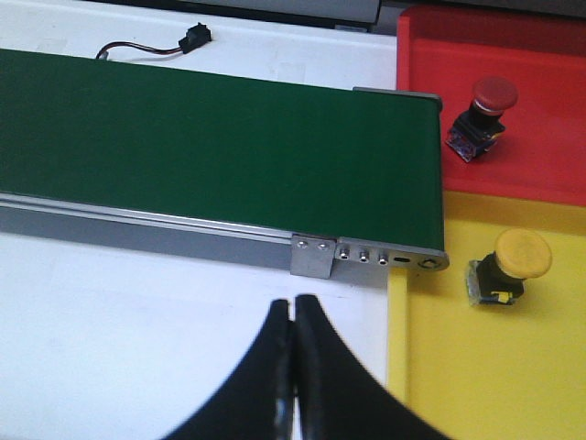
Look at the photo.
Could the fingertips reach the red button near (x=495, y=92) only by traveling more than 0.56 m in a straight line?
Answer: No.
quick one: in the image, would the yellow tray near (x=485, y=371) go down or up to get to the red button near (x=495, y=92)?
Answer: Up.
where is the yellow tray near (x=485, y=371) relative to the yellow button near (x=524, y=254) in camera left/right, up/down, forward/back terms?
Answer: Left 0.02 m, down 0.09 m, forward 0.03 m.
